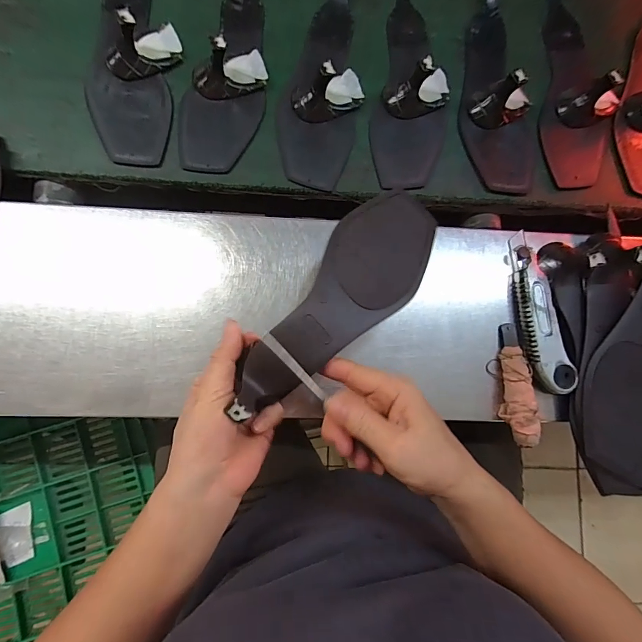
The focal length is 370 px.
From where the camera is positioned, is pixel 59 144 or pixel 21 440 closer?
pixel 59 144

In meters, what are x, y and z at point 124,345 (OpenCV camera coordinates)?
(-0.181, 0.023, 0.345)

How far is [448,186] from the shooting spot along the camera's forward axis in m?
0.416

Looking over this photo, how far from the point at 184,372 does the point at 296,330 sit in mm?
137

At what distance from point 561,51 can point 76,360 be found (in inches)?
25.06

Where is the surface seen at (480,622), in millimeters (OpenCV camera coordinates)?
(88, 166, 206)

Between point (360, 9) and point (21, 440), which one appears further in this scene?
point (21, 440)

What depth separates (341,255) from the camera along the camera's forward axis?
29.6cm

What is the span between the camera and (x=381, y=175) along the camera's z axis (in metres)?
0.409

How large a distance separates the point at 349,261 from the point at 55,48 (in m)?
0.394

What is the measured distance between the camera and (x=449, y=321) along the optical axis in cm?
37.6

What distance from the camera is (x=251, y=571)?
24.3 cm

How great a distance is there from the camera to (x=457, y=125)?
0.427 meters

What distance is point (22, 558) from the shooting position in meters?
0.523

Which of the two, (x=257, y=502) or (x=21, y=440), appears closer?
(x=257, y=502)

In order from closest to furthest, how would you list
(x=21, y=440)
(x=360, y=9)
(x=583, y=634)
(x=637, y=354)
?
(x=583, y=634)
(x=637, y=354)
(x=360, y=9)
(x=21, y=440)

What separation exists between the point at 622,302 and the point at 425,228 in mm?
225

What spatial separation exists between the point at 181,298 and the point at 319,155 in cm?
21.4

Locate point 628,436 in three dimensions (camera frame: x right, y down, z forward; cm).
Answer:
(29.8, 11.2, 36.3)

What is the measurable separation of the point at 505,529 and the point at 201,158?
1.413ft

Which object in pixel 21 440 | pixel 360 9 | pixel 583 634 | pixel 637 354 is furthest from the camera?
pixel 21 440

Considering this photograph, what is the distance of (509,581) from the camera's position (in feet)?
0.914

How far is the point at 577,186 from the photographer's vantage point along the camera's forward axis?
0.429 meters
